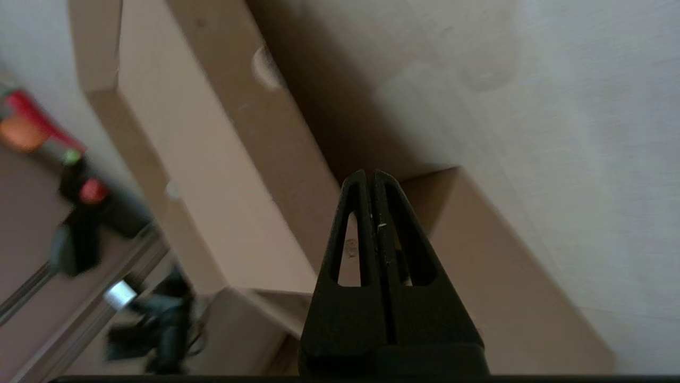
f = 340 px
- From the viewpoint of this shot, is point (x=425, y=169) under 16 cm away? Answer yes or no.
= No
- From the viewpoint of this shot, is point (x=294, y=181) under 30 cm away? Answer yes or no.
= Yes
- From the viewpoint of this shot, is point (x=153, y=163) under 60 cm away? Answer yes or no.
= Yes
- From the viewpoint of this shot, is point (x=138, y=60) under 15 cm away? Answer yes or no.
= No
- From the viewpoint of this shot, is point (x=543, y=290) under 20 cm away? Answer yes or no.
= No
